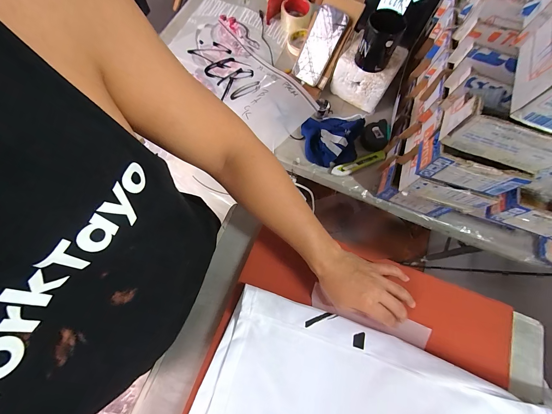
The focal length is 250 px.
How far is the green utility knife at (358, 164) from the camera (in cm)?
63.7
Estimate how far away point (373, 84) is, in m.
0.610
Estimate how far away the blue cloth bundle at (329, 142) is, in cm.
64.1
